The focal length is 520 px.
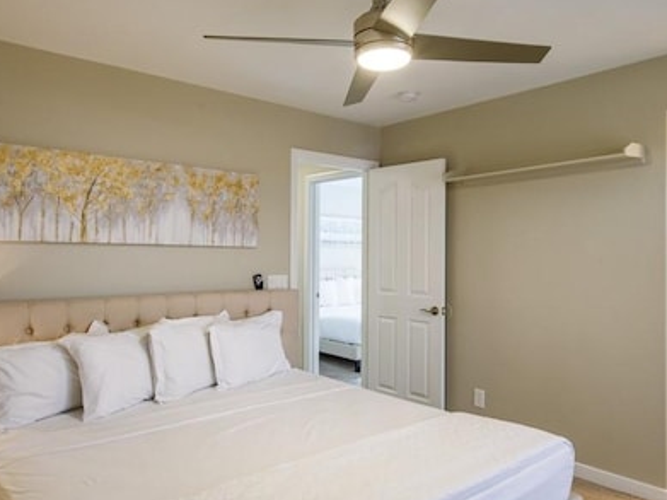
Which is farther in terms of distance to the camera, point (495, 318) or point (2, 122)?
point (495, 318)

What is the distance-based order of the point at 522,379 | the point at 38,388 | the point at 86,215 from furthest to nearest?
the point at 522,379
the point at 86,215
the point at 38,388

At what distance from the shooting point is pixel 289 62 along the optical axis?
309 cm

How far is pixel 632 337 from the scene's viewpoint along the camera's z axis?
9.94ft

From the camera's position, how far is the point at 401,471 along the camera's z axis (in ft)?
5.95

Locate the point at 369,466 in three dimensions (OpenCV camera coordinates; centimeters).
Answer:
(13, 79, 186)

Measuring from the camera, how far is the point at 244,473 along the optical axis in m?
1.85

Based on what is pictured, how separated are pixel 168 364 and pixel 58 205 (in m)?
1.09

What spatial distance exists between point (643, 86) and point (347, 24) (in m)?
1.80

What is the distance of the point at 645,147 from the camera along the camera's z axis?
2980mm

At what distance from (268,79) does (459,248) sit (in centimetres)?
185

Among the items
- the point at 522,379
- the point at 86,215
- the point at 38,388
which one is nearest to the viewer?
the point at 38,388

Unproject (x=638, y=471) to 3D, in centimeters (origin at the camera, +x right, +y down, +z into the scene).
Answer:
(179, 130, 298)

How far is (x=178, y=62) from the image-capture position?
123 inches

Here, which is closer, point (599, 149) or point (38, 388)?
point (38, 388)

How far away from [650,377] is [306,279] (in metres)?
3.00

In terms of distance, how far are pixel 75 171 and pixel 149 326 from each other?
0.97m

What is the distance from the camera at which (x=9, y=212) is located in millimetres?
2781

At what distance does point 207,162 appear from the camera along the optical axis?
3.54 meters

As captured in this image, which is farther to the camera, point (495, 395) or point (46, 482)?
point (495, 395)

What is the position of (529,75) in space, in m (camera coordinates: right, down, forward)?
(1.25, -1.10, 3.31)

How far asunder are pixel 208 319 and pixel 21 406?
1.07m

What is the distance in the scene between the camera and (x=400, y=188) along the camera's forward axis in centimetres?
424
